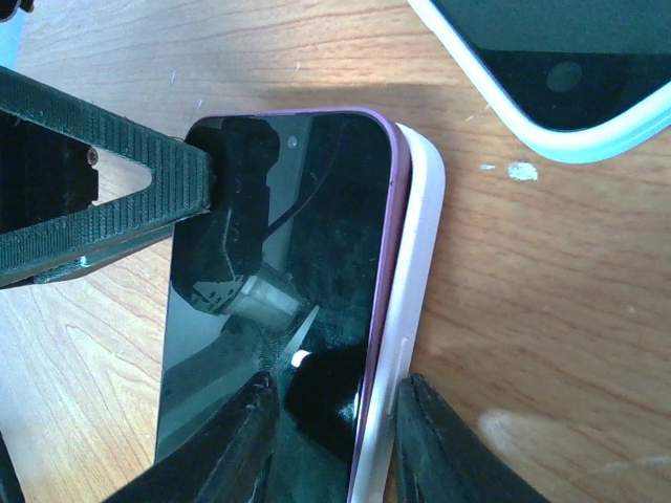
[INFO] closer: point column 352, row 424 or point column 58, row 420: point column 352, row 424
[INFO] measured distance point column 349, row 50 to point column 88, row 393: 214 millimetres
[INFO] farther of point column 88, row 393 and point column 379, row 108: point column 88, row 393
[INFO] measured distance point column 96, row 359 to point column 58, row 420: 64 millimetres
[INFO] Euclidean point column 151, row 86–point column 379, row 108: 145 millimetres
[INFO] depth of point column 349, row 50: 122 millimetres
